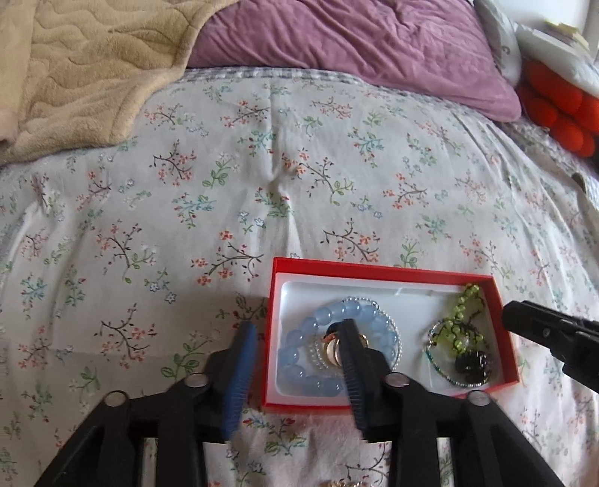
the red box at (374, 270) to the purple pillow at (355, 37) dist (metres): 0.470
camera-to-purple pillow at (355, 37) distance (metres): 0.389
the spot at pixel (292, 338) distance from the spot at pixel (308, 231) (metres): 0.118
